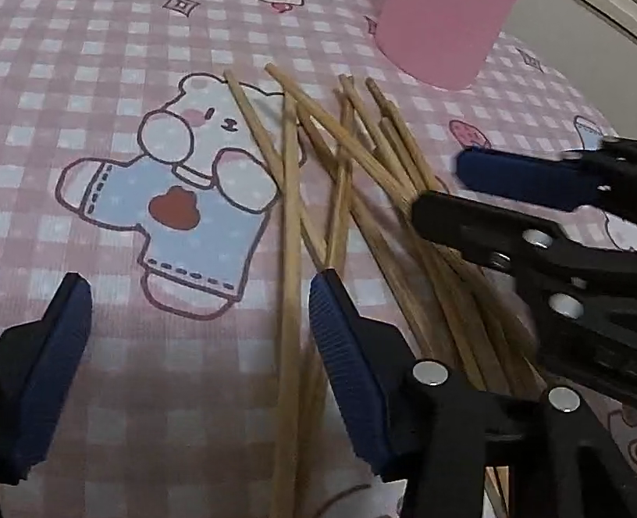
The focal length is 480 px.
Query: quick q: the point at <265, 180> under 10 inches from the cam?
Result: Yes
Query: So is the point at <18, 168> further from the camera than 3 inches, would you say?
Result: Yes
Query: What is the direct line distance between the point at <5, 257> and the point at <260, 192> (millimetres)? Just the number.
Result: 104
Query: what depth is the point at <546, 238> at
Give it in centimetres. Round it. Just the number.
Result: 13
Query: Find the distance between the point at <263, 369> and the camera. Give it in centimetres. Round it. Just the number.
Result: 16
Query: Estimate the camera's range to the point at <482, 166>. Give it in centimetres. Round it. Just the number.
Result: 18
